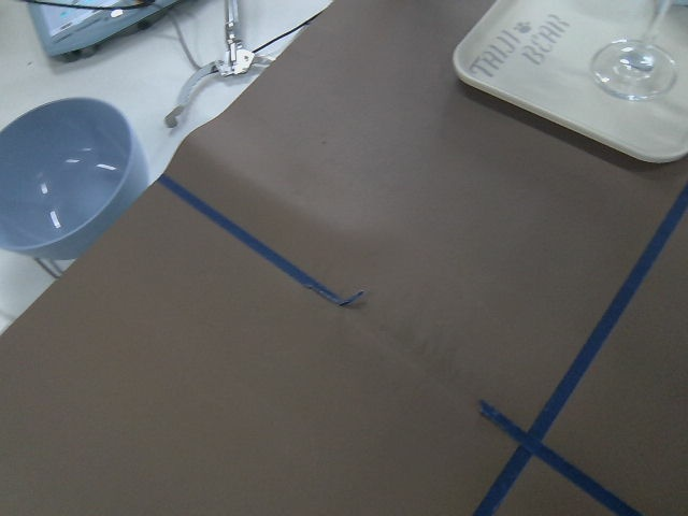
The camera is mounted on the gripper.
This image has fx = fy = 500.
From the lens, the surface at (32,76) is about 736 mm away.
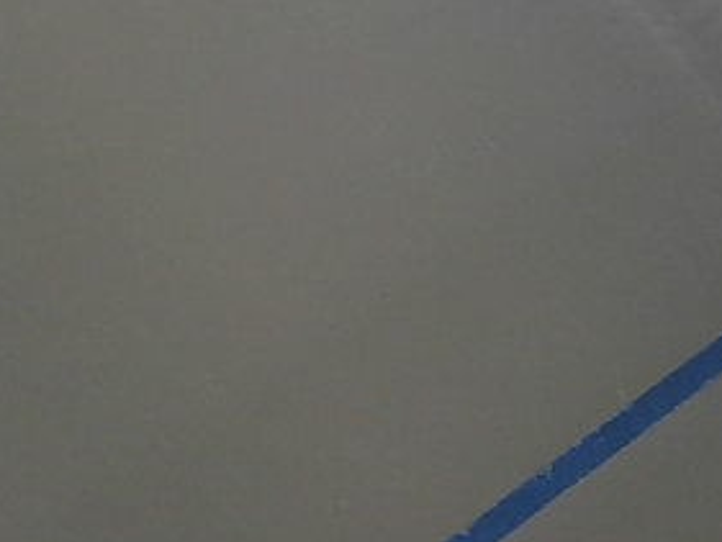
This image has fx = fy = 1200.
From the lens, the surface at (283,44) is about 432 mm away.
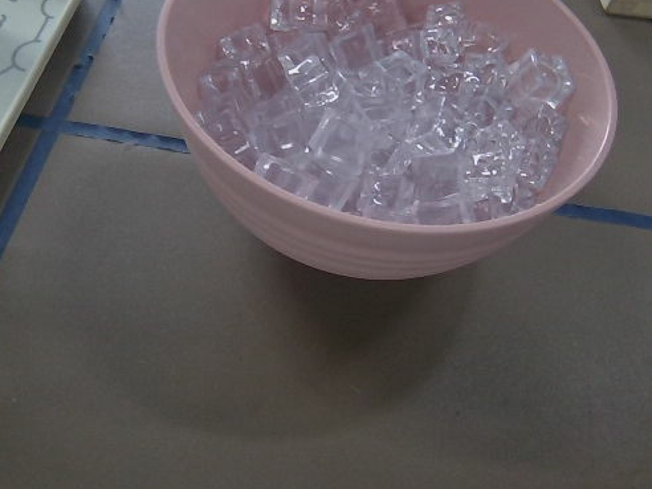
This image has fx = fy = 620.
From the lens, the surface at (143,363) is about 270 mm away.
